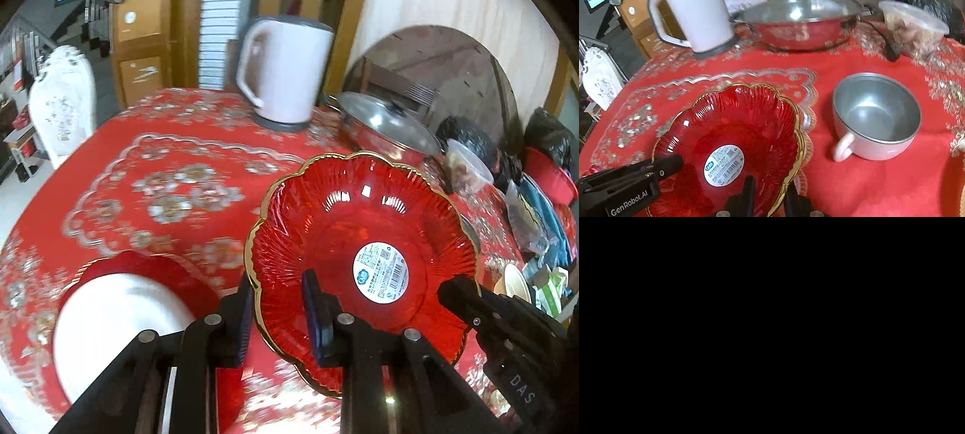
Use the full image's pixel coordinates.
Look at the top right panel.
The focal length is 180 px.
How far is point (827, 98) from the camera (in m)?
0.235
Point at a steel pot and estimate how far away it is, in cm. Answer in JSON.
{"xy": [798, 21], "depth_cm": 24.6}
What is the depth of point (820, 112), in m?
0.223
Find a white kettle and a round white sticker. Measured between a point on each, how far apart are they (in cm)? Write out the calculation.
White kettle: at (693, 10), depth ≈ 31.9 cm
Round white sticker: at (724, 161), depth ≈ 16.2 cm
Gap across the image ≈ 34.2 cm
Depth gap = 31.9 - 16.2 = 15.7 cm
Straight-line distance = √(gap across the image² + depth gap²) = √(34.2² + 15.7²) = 37.6 cm
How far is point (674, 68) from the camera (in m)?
0.446
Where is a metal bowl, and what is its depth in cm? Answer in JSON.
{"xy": [877, 116], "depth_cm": 18.9}
